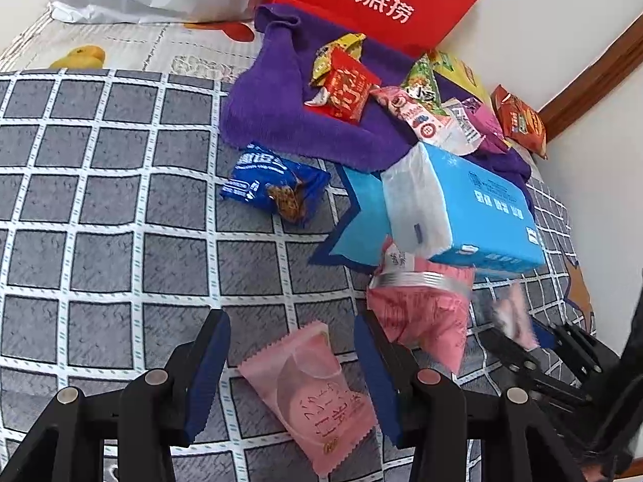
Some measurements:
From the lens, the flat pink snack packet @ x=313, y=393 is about 0.14 metres away.
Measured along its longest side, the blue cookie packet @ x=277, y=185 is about 0.06 metres.
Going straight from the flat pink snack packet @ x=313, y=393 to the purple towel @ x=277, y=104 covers 0.18 metres.
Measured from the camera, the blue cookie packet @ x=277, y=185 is 0.19 metres away.
